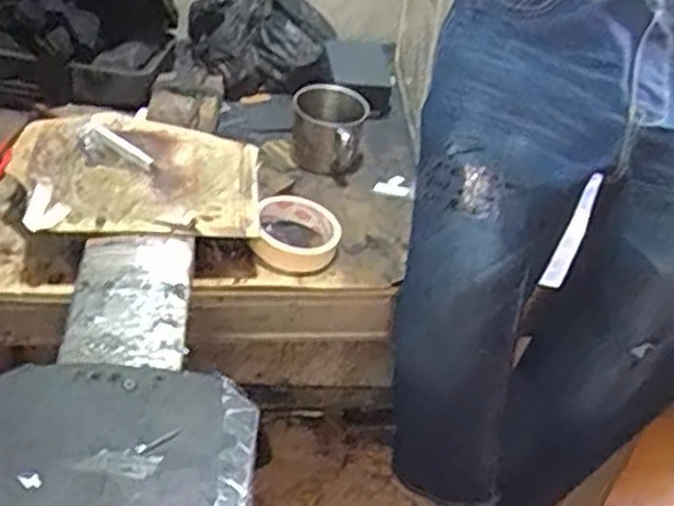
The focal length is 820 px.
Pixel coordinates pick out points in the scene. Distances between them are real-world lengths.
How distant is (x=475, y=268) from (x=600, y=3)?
26.2cm

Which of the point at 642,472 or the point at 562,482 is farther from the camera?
the point at 642,472

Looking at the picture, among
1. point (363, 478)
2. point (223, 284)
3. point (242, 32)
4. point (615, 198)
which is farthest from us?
point (363, 478)

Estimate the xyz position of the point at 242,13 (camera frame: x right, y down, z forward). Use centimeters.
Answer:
(-12.0, -30.6, 102.9)

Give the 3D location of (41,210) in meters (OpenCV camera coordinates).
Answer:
(-0.276, -0.039, 0.749)

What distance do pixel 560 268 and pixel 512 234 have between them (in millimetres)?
150

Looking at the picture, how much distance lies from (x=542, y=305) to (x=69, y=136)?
516 mm

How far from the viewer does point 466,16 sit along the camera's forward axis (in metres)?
0.772

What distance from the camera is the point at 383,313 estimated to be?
842 mm

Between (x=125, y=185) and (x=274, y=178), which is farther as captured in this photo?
(x=274, y=178)

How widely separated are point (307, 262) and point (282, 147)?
8.64 inches

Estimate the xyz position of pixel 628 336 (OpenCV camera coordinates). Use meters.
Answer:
(0.280, 0.080, 0.801)

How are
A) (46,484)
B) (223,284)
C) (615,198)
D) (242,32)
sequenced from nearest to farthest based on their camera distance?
(46,484) → (615,198) → (223,284) → (242,32)

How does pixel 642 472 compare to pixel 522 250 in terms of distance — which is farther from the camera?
pixel 642 472

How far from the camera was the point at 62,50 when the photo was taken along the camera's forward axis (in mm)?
944

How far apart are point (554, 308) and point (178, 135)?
16.89 inches

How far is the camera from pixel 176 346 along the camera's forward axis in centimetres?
64.8

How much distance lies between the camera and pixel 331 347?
1664mm

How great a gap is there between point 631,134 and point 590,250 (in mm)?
120

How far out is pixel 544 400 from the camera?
2.938 feet

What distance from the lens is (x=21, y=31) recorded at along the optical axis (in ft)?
3.091

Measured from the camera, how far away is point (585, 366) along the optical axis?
84.6cm

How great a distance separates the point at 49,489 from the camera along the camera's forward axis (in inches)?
21.01
